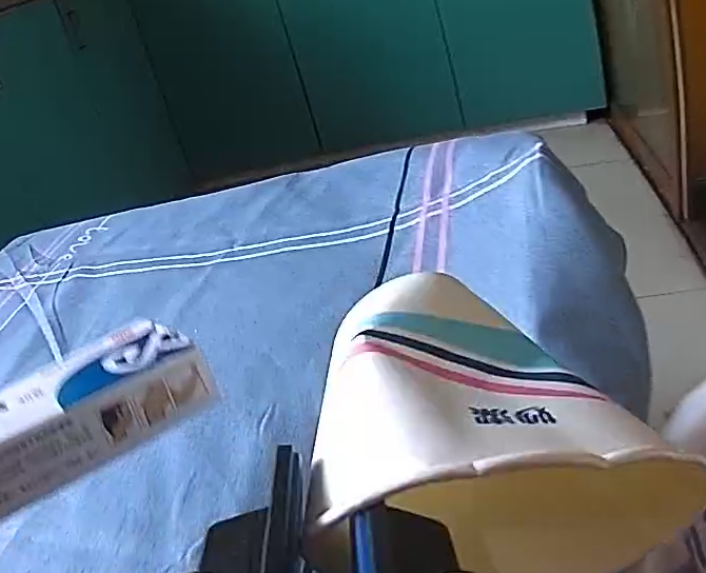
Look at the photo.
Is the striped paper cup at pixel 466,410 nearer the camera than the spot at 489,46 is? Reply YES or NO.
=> YES
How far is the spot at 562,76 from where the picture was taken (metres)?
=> 1.67 m
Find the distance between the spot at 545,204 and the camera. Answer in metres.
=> 0.31 m
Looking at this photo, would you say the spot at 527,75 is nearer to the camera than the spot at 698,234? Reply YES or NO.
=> NO
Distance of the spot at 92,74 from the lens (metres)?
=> 1.48 m
